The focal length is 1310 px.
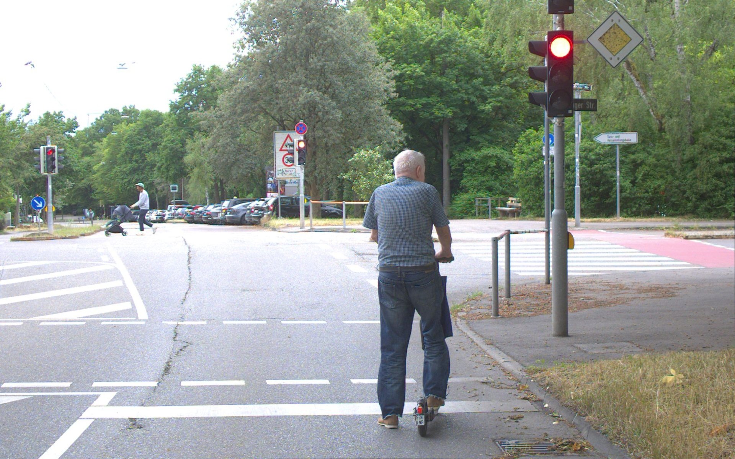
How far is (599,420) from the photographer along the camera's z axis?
836 cm

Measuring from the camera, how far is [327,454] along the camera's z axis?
312 inches

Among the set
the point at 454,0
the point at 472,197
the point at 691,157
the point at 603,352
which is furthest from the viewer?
the point at 454,0

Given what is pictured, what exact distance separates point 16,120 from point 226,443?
185ft

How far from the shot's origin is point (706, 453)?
6879mm

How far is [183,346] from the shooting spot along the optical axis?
13.3 meters

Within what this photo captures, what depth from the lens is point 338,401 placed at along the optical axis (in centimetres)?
999

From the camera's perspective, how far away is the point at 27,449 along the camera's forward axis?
7.91 m

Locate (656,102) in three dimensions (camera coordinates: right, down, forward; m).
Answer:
(9.97, -4.16, 44.89)

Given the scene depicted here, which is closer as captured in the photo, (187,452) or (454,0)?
(187,452)

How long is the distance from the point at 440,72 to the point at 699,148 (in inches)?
763

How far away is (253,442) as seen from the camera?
827 cm

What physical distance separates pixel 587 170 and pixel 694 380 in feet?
122

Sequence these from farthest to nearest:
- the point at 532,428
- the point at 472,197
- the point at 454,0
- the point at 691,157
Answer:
the point at 454,0 > the point at 472,197 > the point at 691,157 > the point at 532,428

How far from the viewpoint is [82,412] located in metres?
9.34

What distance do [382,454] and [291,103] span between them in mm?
45478

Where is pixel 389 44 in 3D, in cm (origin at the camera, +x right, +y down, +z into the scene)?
(120, -875, 6418)

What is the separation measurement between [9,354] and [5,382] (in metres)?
1.71

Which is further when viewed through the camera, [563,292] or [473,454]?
[563,292]

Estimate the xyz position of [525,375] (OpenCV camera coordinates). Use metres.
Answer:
(1.35, 1.26, 11.04)

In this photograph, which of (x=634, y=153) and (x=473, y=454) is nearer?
(x=473, y=454)

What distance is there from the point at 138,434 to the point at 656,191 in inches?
1494

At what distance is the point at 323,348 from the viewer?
517 inches
